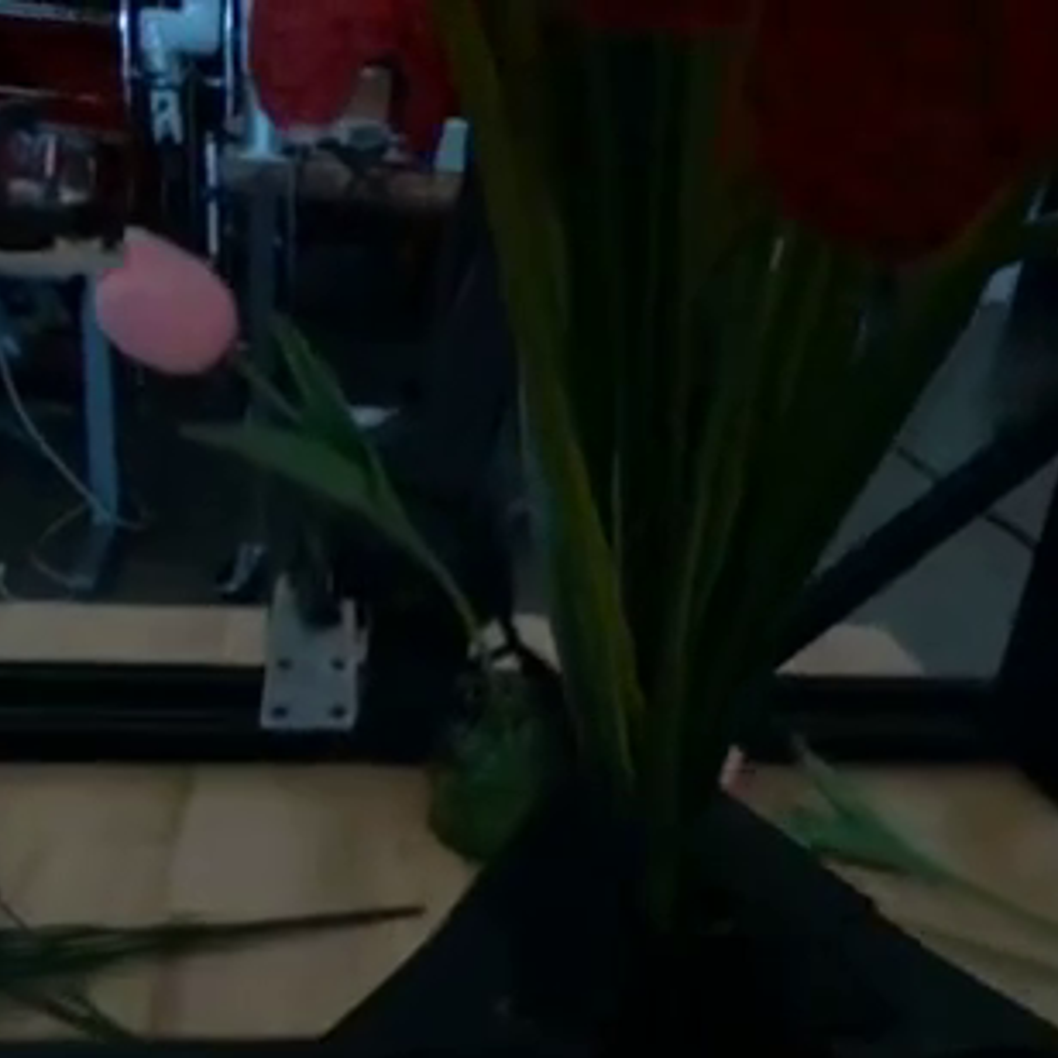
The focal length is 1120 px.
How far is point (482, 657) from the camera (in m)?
0.57
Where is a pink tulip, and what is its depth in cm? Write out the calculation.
Location: (166, 307)
Edges: (104, 278), (233, 342)
Apparent size = sqrt((233 - 104)^2 + (342 - 278)^2) = 144 px
Physical size ≈ 4.3 cm
Distance = focal length * physical size / apparent size = 1120 * 4.3 / 144 = 33.4 cm
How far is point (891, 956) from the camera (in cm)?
6.7
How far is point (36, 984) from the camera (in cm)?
42.8
